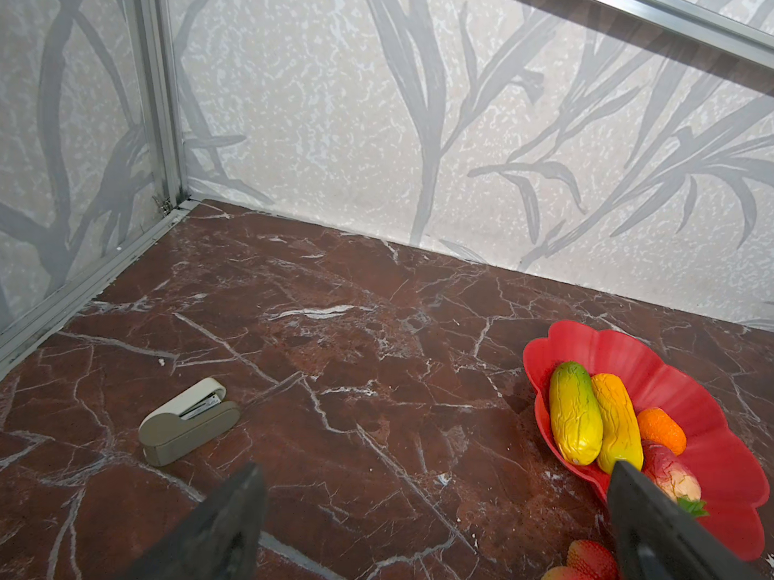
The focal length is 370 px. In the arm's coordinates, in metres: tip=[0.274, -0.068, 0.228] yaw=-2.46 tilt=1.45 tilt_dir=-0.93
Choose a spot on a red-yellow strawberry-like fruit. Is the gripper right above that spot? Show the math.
Red-yellow strawberry-like fruit: at (592, 560)
Going straight down, the gripper lands: below the image
Error right in the image ≈ 0.179 m
Error up in the image ≈ 0.066 m
Image right, in the arm's axes = (cos(yaw), sin(yaw)) = (cos(-2.46), sin(-2.46)) = (-0.777, -0.630)
Image up, in the arm's axes = (-sin(yaw), cos(yaw)) = (0.630, -0.777)
Move = error right × image right + error up × image up = 0.179 × (-0.777, -0.630) + 0.066 × (0.630, -0.777) = (-0.098, -0.164) m
Goal = tip + move = (0.274, -0.068) + (-0.098, -0.164) = (0.176, -0.232) m
Length of the move = √((-0.098)² + (-0.164)²) = 0.191 m
Lined up (within 0.02 m)? 0.191 ≥ 0.02, so no
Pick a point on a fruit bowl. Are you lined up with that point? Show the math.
Fruit bowl: at (718, 458)
Going straight down, the gripper lands: below the image
Error right in the image ≈ 0.373 m
Error up in the image ≈ 0.168 m
Image right, in the arm's axes = (cos(yaw), sin(yaw)) = (cos(-2.46), sin(-2.46)) = (-0.777, -0.630)
Image up, in the arm's axes = (-sin(yaw), cos(yaw)) = (0.630, -0.777)
Move = error right × image right + error up × image up = 0.373 × (-0.777, -0.630) + 0.168 × (0.630, -0.777) = (-0.184, -0.366) m
Goal = tip + move = (0.274, -0.068) + (-0.184, -0.366) = (0.090, -0.434) m
Length of the move = √((-0.184)² + (-0.366)²) = 0.410 m
Lined up (within 0.02 m)? 0.410 ≥ 0.02, so no
